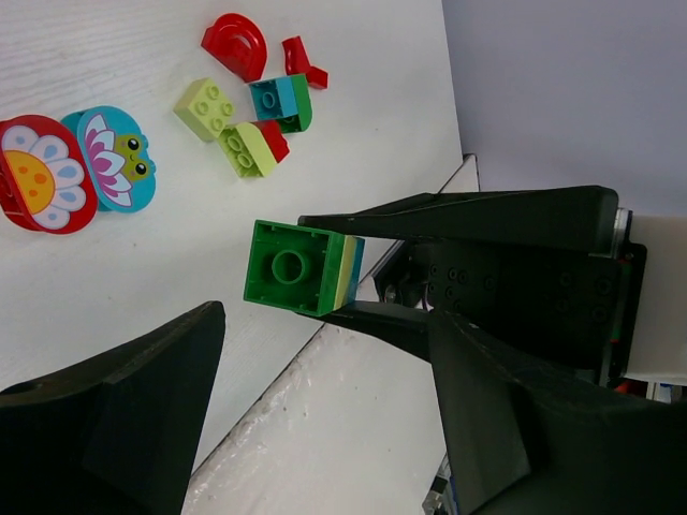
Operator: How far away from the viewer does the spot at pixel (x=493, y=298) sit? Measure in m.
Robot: 0.188 m
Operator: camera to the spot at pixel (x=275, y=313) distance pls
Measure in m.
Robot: 0.413 m
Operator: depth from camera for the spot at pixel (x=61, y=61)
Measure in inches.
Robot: 9.6 in
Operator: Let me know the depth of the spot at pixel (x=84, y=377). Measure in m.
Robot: 0.081 m
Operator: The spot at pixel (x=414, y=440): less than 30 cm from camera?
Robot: No
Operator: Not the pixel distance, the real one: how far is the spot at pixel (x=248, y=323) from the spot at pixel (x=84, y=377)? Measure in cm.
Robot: 30.7 cm
